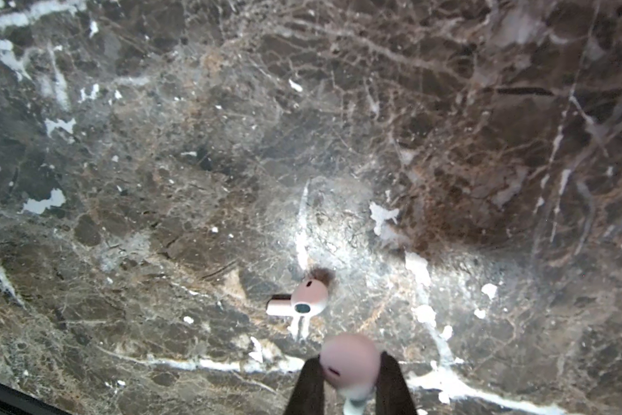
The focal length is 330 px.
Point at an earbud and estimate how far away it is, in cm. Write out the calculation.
Position in the image: (348, 363)
Edge pixels: (322, 373), (376, 381)
Size in pixels = √((376 − 322)² + (381 − 373)²) = 55 px
True size ≈ 1.4 cm
Distance = focal length × true size / size in pixels = 330 × 1.4 / 55 = 8.4 cm
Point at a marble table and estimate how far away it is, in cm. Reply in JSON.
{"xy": [542, 83], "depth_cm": 10.9}
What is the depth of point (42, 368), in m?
0.210
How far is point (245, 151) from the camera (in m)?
0.140
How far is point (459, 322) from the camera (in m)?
0.136
